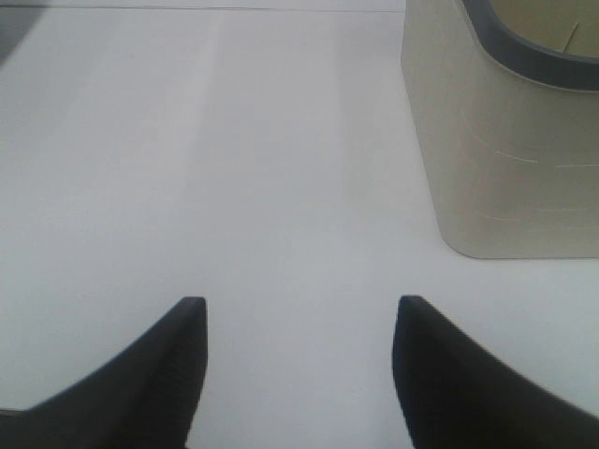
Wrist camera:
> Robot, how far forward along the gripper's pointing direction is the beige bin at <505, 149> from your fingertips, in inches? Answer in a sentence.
To be level with the beige bin at <505, 149>, the gripper must still advance 7.9 inches.
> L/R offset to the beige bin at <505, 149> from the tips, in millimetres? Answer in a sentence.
The lateral move that lines the hand up with the beige bin at <505, 149> is 140 millimetres right.
